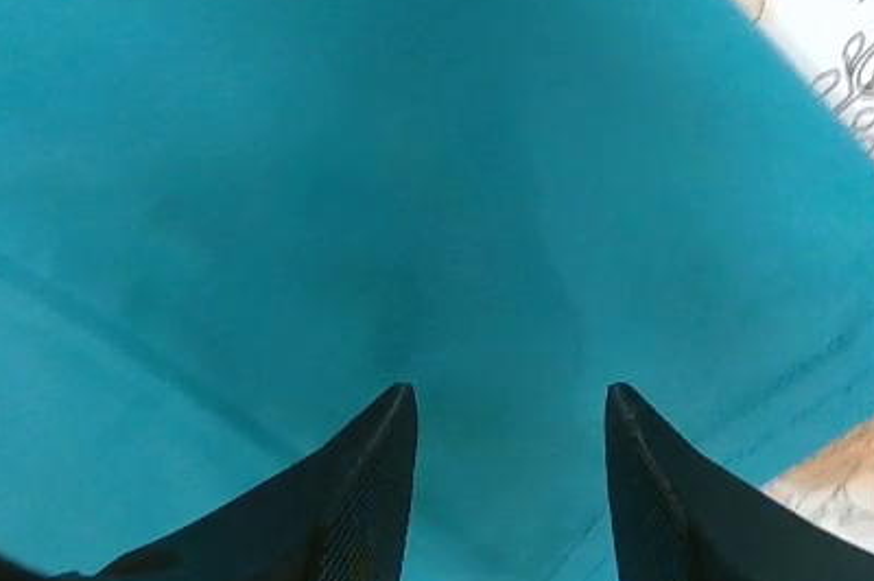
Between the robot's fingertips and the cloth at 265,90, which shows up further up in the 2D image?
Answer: the cloth at 265,90
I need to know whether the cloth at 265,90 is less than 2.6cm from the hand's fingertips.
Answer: no
